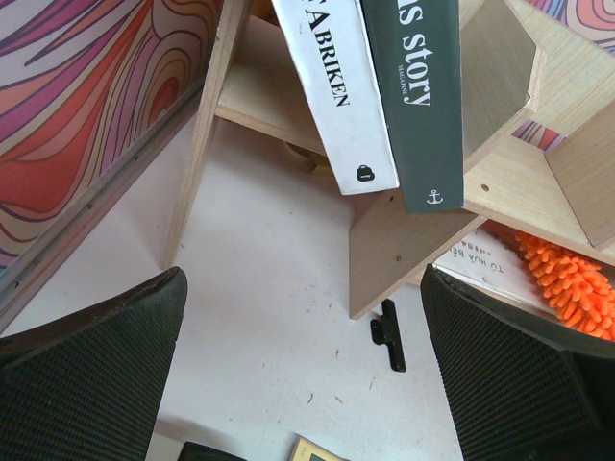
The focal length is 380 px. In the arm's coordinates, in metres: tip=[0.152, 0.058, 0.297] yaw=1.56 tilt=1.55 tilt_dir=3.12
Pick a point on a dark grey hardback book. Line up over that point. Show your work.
Dark grey hardback book: pixel (413, 34)
Spot straight below the gripper: (184, 423)
Error right in the picture: about 0.026 m
Error up in the picture: about 0.094 m
Picture right, in the arm's axes = (cos(yaw), sin(yaw)) = (cos(1.56), sin(1.56)) = (0.011, 1.000)
Picture up, in the arm's axes = (-sin(yaw), cos(yaw)) = (-1.000, 0.011)
Move = error right * picture right + error up * picture up = 0.026 * (0.011, 1.000) + 0.094 * (-1.000, 0.011) = (-0.094, 0.027) m
Goal = tip + move = (0.152, 0.058) + (-0.094, 0.027) = (0.058, 0.085) m
Distance to move = sqrt((-0.094)^2 + 0.027^2) = 0.098 m
Lined up before moving (within 0.02 m)? 0.098 >= 0.02, so no
